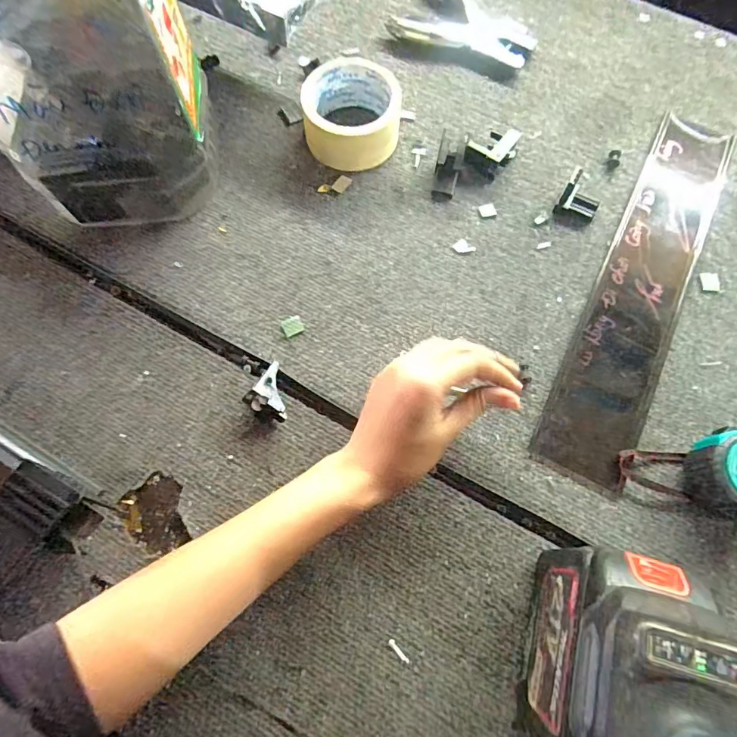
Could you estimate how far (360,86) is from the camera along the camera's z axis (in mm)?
489

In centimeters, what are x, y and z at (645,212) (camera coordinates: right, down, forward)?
(27.1, -15.3, 46.3)

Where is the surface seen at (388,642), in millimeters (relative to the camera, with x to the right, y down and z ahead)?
(14, 193, 333)

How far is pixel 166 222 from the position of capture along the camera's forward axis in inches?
17.59

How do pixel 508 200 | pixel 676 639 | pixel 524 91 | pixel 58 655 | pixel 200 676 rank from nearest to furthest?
pixel 676 639, pixel 58 655, pixel 200 676, pixel 508 200, pixel 524 91

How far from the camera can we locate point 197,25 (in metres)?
0.552

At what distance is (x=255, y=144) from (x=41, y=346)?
0.275 meters

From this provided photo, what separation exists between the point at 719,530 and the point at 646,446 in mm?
77

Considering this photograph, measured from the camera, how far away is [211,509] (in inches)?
14.37

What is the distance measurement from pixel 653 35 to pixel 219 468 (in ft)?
2.247

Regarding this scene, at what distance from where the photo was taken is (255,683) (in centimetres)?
32.4

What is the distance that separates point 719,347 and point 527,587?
0.272m

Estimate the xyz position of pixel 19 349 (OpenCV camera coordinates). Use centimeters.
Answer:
(-30.0, -1.7, 40.7)

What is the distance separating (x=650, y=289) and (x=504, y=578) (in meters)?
0.287

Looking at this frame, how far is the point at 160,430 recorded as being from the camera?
38.5 centimetres

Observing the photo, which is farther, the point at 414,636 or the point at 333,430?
the point at 333,430

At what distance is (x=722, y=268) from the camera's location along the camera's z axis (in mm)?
446

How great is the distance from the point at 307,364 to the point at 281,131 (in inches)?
10.31

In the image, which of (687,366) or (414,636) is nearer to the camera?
(414,636)

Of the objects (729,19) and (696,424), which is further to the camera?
(729,19)

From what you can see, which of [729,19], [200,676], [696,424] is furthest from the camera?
[729,19]

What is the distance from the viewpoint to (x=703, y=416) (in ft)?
1.277

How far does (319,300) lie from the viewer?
423mm
